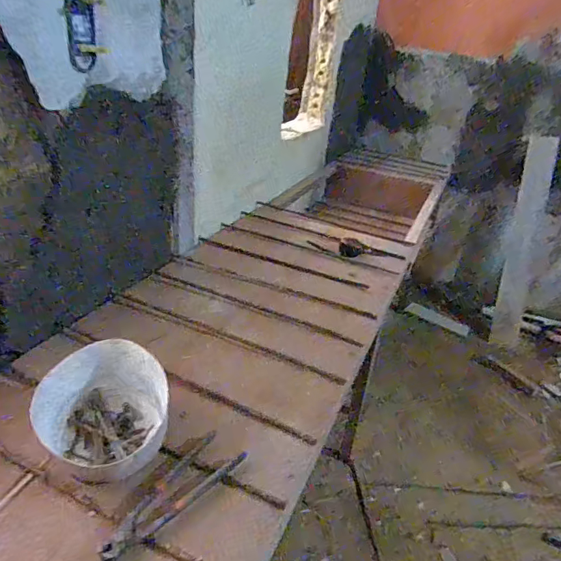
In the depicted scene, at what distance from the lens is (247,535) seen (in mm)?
580

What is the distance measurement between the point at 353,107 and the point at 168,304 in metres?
1.84

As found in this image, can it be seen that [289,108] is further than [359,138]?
No

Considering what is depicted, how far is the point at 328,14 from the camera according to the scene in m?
1.95

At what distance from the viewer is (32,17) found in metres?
0.69

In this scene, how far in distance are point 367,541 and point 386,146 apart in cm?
230.6

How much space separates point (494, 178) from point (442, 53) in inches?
27.96

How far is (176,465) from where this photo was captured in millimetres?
652

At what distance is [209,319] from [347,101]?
1869 mm

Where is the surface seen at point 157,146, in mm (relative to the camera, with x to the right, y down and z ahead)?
(-292, -320, 1063)

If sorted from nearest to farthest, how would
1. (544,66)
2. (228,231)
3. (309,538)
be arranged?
(309,538), (228,231), (544,66)

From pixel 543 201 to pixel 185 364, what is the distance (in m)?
2.17

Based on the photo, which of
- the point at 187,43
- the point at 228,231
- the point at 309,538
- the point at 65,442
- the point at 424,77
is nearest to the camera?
the point at 309,538

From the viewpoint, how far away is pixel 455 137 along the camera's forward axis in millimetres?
2479

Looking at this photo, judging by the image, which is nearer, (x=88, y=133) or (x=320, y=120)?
(x=88, y=133)

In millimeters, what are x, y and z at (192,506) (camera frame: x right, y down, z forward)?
(-120, 311, 607)

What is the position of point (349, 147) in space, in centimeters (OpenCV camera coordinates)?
(38.4, -74.4, 248.0)

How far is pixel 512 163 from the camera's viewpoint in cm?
231.5

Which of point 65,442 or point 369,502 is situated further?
point 65,442

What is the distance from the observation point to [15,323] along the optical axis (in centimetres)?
81.8

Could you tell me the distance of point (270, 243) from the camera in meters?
1.35

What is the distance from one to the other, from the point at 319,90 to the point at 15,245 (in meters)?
1.67

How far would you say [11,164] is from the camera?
0.75 meters
